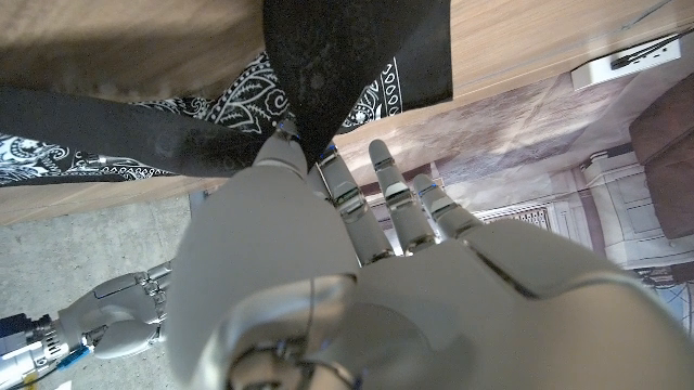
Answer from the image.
The distance between the lens and the point at <521, 30> is 26.4 cm.
The distance between the lens and the point at <534, 161> is 61.3 cm.
The distance between the lens and the point at <163, 281> is 39.4 cm.
The distance between the lens and the point at <101, 299> is 34.4 cm.
The distance between the lens and the point at <591, 141> is 57.9 cm.
The distance between the lens and the point at <367, 172> is 78.4 cm.
From the viewpoint of this photo, the point at <463, 85> is 43.2 cm away.
